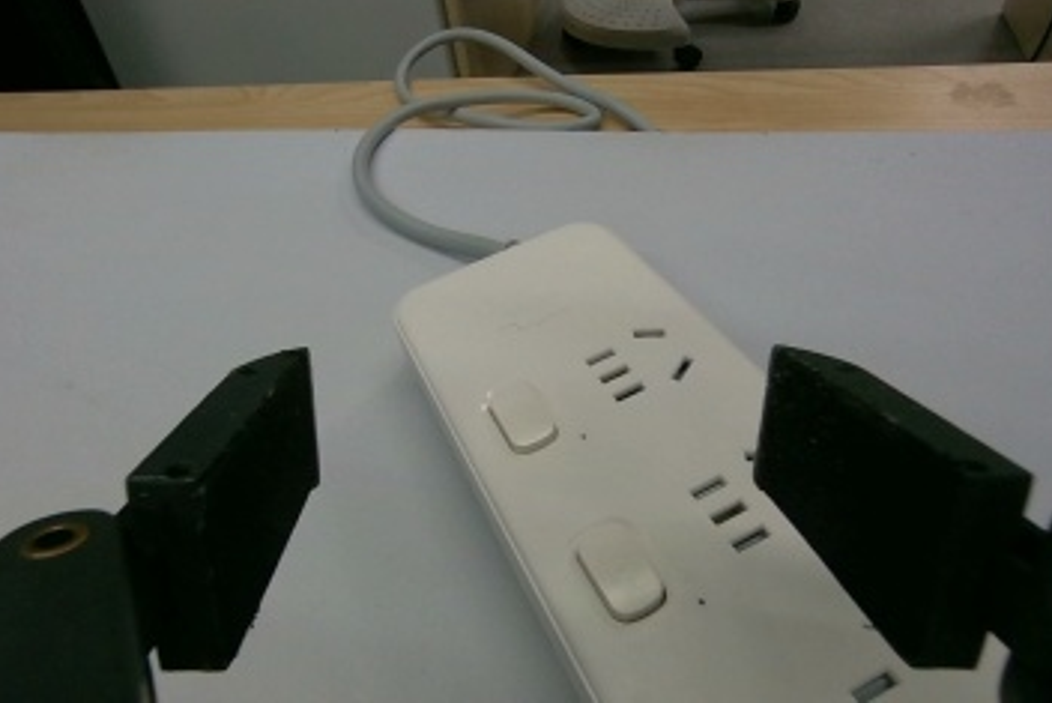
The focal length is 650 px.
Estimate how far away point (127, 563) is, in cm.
6.1
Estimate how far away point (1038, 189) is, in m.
0.214
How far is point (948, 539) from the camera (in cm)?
6.5
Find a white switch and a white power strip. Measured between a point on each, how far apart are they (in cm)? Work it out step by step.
White switch: pixel (518, 408), depth ≈ 15.1 cm
White power strip: pixel (599, 393), depth ≈ 15.2 cm
Gap in the image plane ≈ 1.9 cm
Depth gap = 15.2 − 15.1 = 0.1 cm
Straight-line distance = √(gap in the image plane² + depth gap²) = √(1.9² + 0.1²) = 1.9 cm
